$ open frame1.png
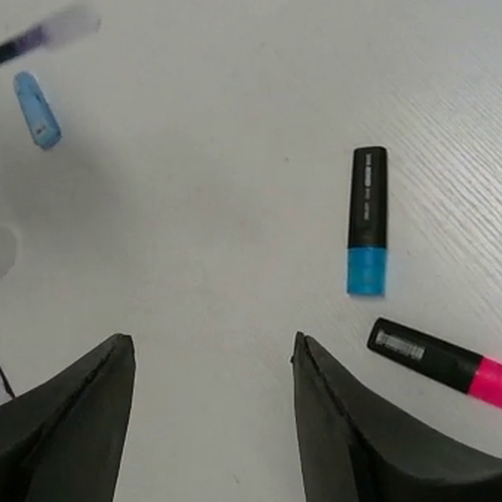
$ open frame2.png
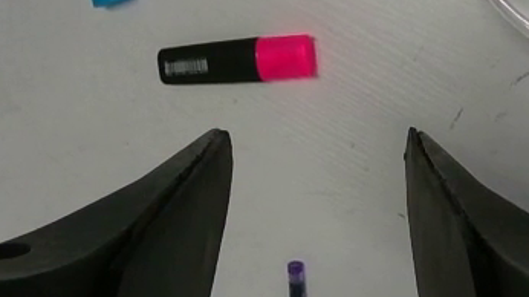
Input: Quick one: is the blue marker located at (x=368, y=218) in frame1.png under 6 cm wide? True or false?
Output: true
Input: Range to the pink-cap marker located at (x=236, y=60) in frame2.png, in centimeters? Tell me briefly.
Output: 36.6 cm or so.
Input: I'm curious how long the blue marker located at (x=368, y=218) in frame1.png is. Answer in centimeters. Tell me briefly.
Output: Maybe 10.4 cm.
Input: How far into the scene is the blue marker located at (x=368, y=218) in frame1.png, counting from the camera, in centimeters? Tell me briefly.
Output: Close to 40.1 cm.
